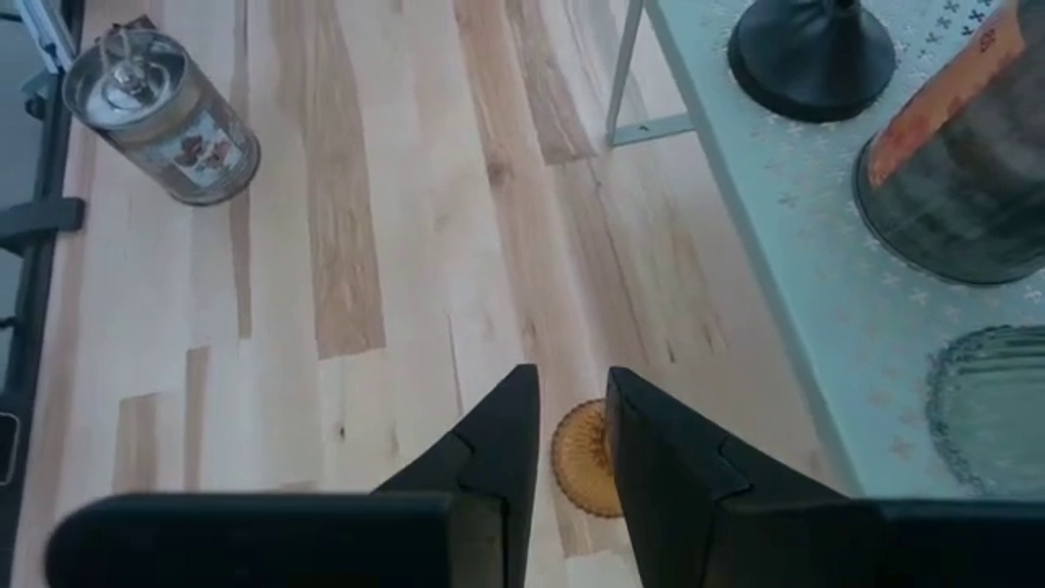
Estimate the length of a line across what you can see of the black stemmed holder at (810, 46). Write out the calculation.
Real size ≈ 6.8 cm
Edge pixels: (729, 61), (895, 61)
Size in the image = 895 - 729 = 166 px
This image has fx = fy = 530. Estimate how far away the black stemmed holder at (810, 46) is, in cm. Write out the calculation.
Depth = focal length · real size / size in the image = 530 · 6.8 / 166 = 21.7 cm
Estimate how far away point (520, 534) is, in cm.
7.6
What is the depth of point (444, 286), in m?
0.364
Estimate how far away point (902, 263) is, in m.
0.197
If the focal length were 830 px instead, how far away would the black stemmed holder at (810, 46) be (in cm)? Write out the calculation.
Depth = focal length · real size / size in the image = 830 · 6.8 / 166 = 34.0 cm
